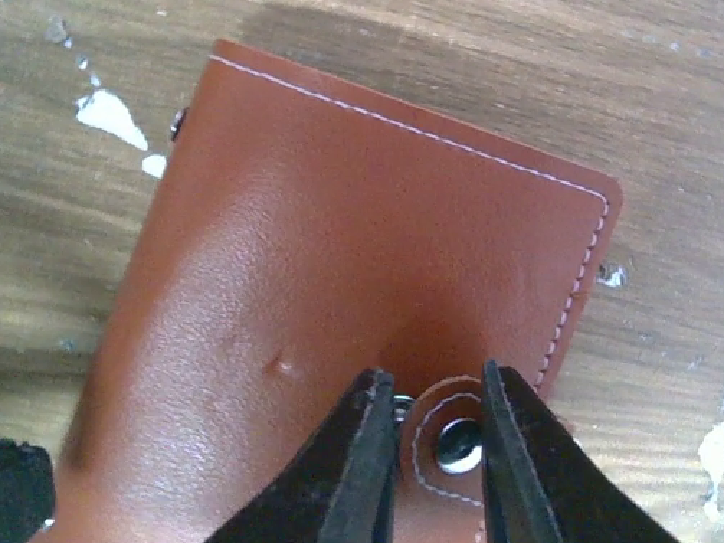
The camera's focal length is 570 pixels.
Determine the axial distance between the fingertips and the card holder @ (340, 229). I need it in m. Approximately 0.009 m.
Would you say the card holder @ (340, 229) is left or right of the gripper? Should be left.
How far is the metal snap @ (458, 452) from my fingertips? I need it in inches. 0.3 in in a straight line.
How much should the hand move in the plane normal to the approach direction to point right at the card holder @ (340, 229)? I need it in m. The gripper should go 0.016 m to the left and 0.028 m up.
